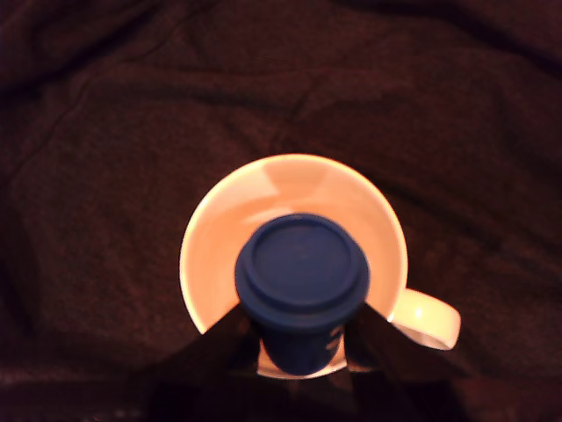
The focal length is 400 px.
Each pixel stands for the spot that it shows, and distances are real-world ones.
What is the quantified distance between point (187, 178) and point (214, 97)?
0.058 m

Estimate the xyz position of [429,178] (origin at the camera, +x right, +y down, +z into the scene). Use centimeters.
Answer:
(8.5, -1.9, 22.8)

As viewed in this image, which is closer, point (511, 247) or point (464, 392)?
point (464, 392)

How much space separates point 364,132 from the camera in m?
0.241

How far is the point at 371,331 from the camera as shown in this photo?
0.100 m

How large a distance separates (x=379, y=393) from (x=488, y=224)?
159mm

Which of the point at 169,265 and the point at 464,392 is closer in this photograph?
the point at 464,392

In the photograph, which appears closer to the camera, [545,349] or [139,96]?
[545,349]

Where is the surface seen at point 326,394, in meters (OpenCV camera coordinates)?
(0.023, 0.090, 0.196)

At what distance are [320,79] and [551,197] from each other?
149 millimetres

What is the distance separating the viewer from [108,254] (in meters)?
0.229

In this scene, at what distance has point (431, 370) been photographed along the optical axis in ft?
0.265

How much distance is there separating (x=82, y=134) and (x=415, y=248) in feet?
0.706

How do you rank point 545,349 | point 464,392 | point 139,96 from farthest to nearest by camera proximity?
point 139,96, point 545,349, point 464,392

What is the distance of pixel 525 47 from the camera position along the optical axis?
240 millimetres

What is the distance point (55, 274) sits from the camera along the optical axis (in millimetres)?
227

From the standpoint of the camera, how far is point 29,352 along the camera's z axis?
214mm

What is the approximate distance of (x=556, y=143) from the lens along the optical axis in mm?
225

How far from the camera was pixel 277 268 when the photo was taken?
91mm

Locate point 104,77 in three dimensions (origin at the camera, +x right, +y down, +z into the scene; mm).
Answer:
(-117, -90, 270)

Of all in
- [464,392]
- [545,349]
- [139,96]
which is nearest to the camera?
[464,392]

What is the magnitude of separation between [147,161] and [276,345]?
180mm

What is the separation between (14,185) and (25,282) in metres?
0.063
